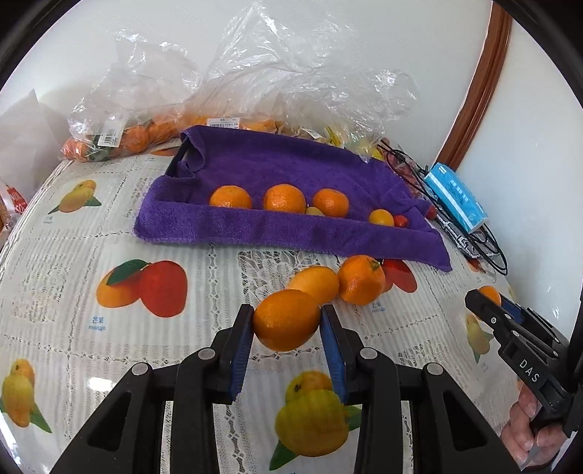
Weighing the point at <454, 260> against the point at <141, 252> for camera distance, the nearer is the point at <141, 252>.
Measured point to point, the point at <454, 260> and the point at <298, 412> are 32.9 centimetres apart.
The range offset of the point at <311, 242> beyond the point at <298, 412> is 9.4 centimetres.
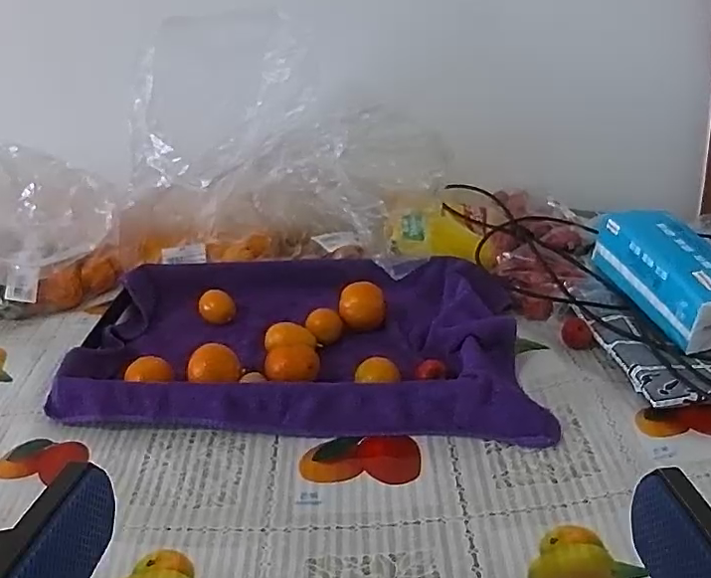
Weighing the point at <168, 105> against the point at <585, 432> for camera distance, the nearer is the point at <585, 432>.
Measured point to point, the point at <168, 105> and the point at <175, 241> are 16.9 centimetres apart.
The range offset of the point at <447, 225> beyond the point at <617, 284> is 9.0 centimetres.
